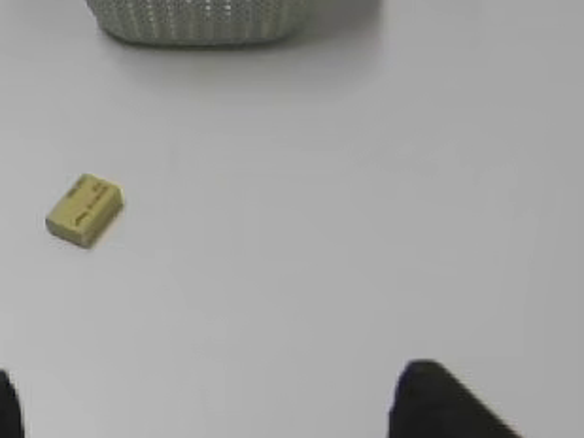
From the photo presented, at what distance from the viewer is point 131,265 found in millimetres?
407

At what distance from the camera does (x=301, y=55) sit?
49.8 centimetres

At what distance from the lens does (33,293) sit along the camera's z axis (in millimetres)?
395

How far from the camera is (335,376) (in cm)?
37.5

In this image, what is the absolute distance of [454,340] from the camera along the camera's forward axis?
389 mm

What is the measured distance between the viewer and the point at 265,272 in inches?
16.03

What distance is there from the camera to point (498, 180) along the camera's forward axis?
447mm

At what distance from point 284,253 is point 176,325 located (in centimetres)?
6.0

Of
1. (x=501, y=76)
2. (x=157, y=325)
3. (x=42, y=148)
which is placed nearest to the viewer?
(x=157, y=325)

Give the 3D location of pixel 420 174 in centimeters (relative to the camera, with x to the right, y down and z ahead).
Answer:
(6.1, -2.1, 44.7)

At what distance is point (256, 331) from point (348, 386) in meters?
0.04

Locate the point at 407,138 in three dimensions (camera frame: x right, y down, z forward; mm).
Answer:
(56, -39, 462)

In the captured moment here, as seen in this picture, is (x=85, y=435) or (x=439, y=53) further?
(x=439, y=53)

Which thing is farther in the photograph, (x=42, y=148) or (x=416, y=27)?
(x=416, y=27)

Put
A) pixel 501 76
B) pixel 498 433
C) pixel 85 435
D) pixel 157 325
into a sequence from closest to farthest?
pixel 498 433 < pixel 85 435 < pixel 157 325 < pixel 501 76

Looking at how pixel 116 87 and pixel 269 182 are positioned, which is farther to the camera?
pixel 116 87

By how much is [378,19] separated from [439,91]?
6.2cm

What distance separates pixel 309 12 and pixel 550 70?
129 mm

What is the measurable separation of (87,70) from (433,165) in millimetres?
186

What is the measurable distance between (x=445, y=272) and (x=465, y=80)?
0.410 feet

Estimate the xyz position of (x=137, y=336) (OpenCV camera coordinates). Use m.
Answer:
(-0.065, 0.050, 0.383)

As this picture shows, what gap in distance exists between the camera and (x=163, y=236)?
1.369 ft

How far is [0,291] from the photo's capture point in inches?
15.53
